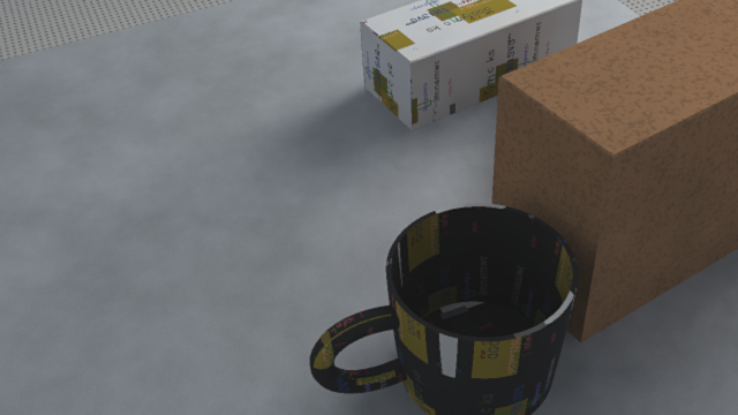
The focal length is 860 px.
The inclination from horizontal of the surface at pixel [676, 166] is 90°.
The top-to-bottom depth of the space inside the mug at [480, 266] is 2.3 inches.
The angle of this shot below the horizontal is 42°.
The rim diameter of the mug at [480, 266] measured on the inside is 2.8 inches.
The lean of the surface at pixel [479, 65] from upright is 0°.
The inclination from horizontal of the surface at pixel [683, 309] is 0°.
